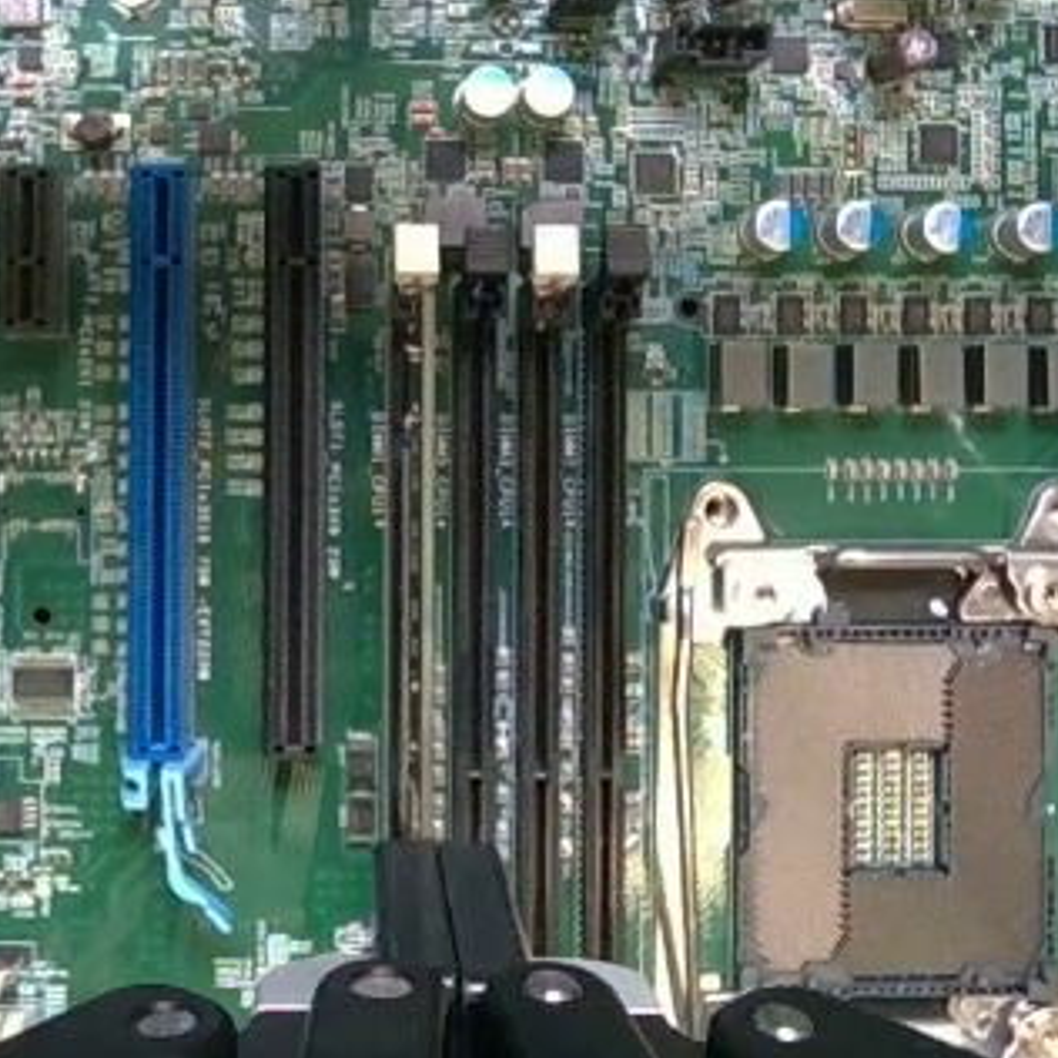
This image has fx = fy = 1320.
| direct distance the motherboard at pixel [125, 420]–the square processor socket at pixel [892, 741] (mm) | 133 |
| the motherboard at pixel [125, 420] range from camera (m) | 0.21 |
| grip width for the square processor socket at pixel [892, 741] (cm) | 5 |
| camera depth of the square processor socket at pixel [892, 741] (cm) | 21 |
